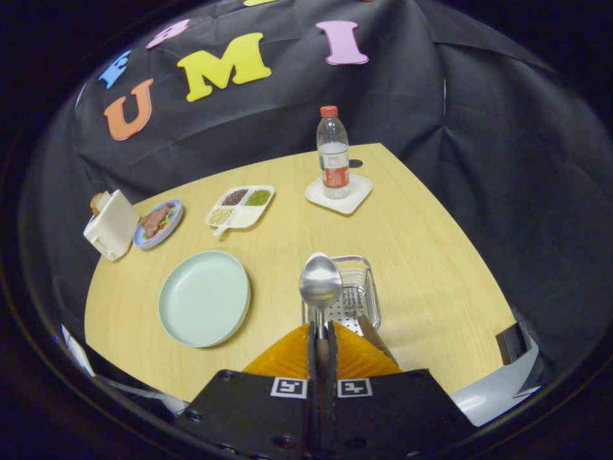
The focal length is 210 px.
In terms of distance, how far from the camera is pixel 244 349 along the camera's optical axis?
23.9 cm

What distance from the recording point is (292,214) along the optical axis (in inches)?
17.58

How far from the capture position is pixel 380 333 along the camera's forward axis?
21.7 centimetres

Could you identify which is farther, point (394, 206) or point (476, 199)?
point (476, 199)

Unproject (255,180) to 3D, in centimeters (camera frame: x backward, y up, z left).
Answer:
(-60.6, 17.4, 16.1)

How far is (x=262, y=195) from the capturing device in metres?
0.50

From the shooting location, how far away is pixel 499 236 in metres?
0.52

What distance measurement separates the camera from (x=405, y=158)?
2.610 feet

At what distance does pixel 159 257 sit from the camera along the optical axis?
0.42 m

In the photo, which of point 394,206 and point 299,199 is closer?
point 394,206

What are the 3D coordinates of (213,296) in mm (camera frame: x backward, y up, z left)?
(-313, -129, 164)

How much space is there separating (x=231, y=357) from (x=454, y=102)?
1084 mm

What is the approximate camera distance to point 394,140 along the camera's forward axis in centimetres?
74.7

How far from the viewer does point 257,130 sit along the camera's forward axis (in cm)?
70.3

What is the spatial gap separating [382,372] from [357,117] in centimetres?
88.8

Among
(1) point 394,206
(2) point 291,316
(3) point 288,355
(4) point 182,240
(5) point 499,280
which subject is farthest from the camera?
(5) point 499,280

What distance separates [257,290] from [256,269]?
4.8 centimetres

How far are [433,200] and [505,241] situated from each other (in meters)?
0.49

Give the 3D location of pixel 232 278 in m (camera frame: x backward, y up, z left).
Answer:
(-0.333, -0.094, 0.131)

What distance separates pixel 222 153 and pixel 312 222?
1.969ft

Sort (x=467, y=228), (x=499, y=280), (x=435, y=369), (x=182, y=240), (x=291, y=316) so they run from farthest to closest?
1. (x=467, y=228)
2. (x=499, y=280)
3. (x=182, y=240)
4. (x=291, y=316)
5. (x=435, y=369)

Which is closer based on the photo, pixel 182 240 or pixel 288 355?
pixel 288 355

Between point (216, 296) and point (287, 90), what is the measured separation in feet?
2.56
